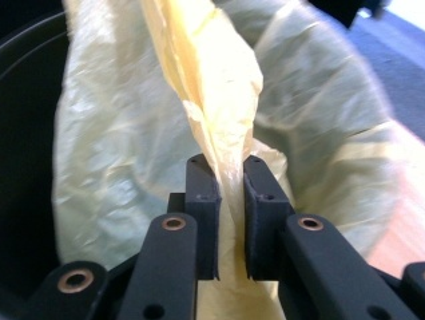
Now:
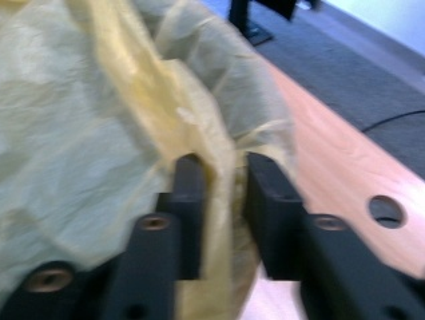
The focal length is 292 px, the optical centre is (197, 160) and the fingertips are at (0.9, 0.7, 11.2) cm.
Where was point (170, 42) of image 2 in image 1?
[278, 40]
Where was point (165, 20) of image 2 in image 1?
[274, 19]
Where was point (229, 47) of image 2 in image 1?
[336, 47]
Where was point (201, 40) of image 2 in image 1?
[310, 41]
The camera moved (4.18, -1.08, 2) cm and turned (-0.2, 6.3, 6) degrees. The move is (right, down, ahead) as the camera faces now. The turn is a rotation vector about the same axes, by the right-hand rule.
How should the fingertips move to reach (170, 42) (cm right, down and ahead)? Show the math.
Same point in image 1: (278, 40)
Lens distortion: small
Corrected for the turn = (278, 40) rotated by (0.2, -6.3, -6) degrees = (232, 35)
Shift in x = 232 - 170 = 62 px
Pixels from centre = 232 - 197 = 35 px
Depth = (focal length * move right - pixels from centre * move ahead) / shift = (292 * 4.18 - 35 * 2) / 62 = (1220.56 - 70) / 62 = 1150.56 / 62 = 18.6 cm
Right of the camera = (x - centre x) * depth / focal length = (170 - 197) * 18.6 / 292 = -1.7 cm
Down from the camera = (y - centre y) * depth / focal length = (42 - 160) * 18.6 / 292 = -7.5 cm
Offset = (right, down, depth) - fingertips = (-1.7, -7.5, 18.6) - (0.9, 0.7, 11.2) = (-2.6, -8.2, 7.4) cm
Between the fingers? no
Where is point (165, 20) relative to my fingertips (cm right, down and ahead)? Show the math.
Same point in image 1: (274, 19)
Lens distortion: small
Corrected for the turn = (274, 19) rotated by (0.2, -6.3, -6) degrees = (226, 15)
Shift in x = 226 - 165 = 61 px
Pixels from centre = 226 - 197 = 29 px
Depth = (focal length * move right - pixels from centre * move ahead) / shift = (292 * 4.18 - 29 * 2) / 61 = (1220.56 - 58) / 61 = 1162.56 / 61 = 19.1 cm
Right of the camera = (x - centre x) * depth / focal length = (165 - 197) * 19.1 / 292 = -2.1 cm
Down from the camera = (y - centre y) * depth / focal length = (20 - 160) * 19.1 / 292 = -9.2 cm
Offset = (right, down, depth) - fingertips = (-2.1, -9.2, 19.1) - (0.9, 0.7, 11.2) = (-3.0, -9.9, 7.9) cm
Between the fingers? no
